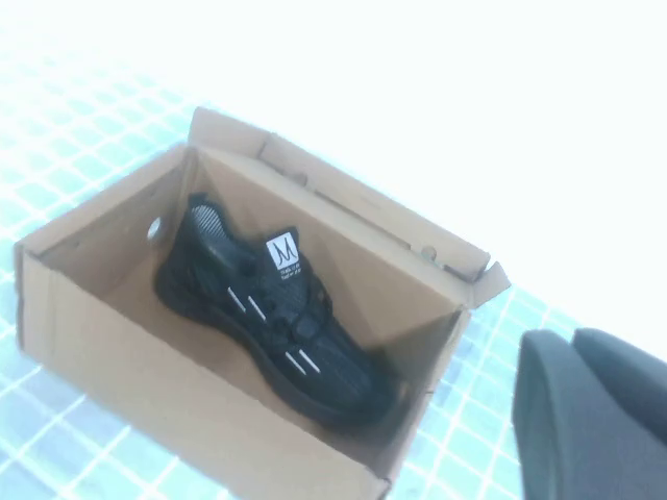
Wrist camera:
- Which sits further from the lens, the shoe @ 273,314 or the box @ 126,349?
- The shoe.
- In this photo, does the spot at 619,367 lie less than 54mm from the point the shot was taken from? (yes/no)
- No.
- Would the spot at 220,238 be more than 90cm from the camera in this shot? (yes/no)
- No.
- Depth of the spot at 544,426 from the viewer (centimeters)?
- Around 8.4cm.
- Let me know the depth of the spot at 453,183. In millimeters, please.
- Around 778mm.
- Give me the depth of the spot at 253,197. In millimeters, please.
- Around 631mm.
